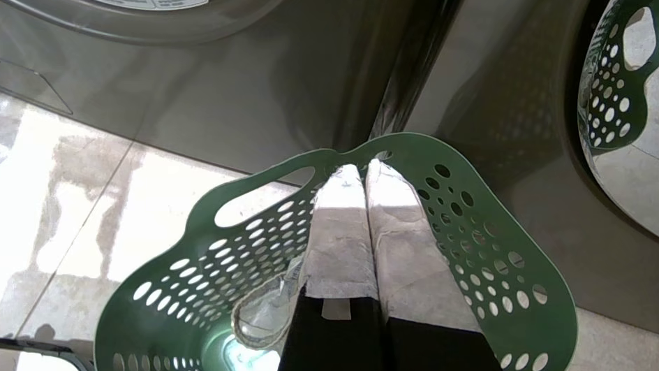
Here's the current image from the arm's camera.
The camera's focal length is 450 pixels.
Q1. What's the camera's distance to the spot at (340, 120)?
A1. 0.536 m

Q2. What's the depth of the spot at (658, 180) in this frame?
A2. 0.357 m

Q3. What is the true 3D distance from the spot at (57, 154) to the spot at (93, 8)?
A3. 0.339 m

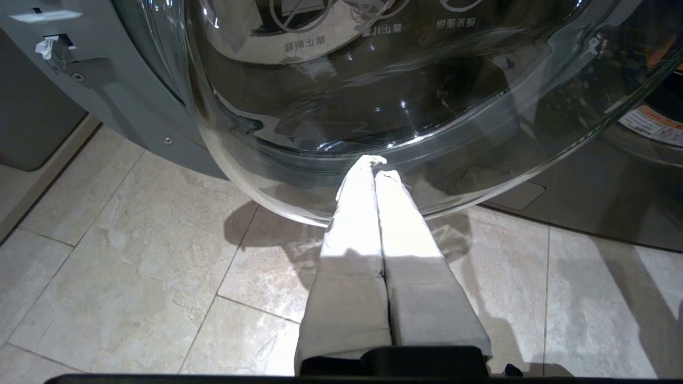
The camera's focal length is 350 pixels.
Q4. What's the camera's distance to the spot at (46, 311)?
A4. 0.691 m

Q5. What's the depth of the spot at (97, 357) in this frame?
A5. 0.651 m

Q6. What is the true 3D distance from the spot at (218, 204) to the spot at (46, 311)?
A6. 0.402 m

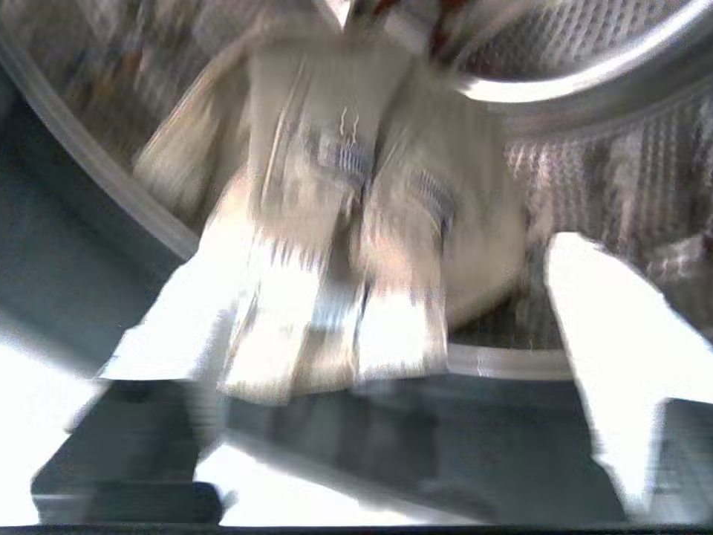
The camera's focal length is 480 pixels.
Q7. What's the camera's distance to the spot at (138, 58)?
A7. 0.361 m

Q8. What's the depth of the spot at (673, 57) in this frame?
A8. 0.428 m

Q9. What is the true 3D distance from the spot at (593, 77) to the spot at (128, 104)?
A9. 0.426 m

